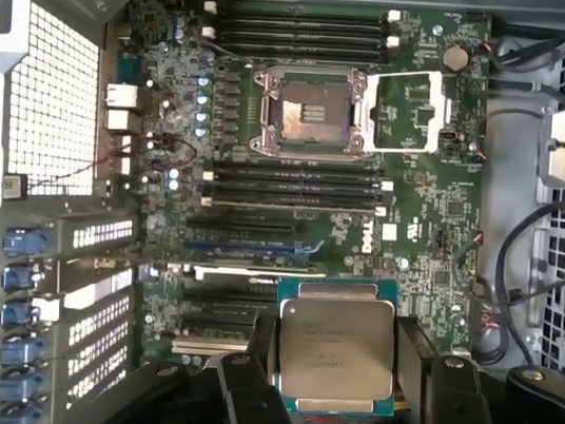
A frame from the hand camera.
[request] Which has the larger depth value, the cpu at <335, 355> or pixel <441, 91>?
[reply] pixel <441, 91>
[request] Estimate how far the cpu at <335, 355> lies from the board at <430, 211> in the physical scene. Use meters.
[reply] 0.221
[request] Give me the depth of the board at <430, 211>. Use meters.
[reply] 0.343
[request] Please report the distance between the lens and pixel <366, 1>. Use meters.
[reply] 0.332
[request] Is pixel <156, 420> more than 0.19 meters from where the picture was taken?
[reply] no
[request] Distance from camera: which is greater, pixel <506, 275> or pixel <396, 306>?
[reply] pixel <506, 275>
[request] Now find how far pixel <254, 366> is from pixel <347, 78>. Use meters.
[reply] 0.283
